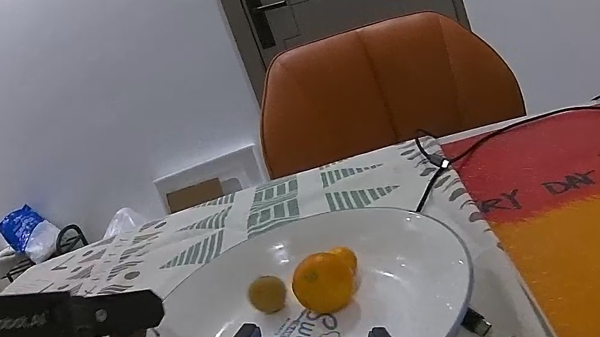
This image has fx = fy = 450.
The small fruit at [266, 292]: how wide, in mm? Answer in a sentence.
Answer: The physical width of the small fruit at [266, 292] comes out to 26 millimetres.
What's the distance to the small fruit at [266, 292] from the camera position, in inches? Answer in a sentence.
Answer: Seen from the camera, the small fruit at [266, 292] lies at a depth of 11.8 inches.
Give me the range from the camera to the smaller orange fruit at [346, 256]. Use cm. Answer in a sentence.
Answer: The smaller orange fruit at [346, 256] sits 29.9 centimetres from the camera.
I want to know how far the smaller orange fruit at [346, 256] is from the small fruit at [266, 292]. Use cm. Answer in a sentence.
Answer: The real-world distance between the smaller orange fruit at [346, 256] and the small fruit at [266, 292] is approximately 5.9 centimetres.
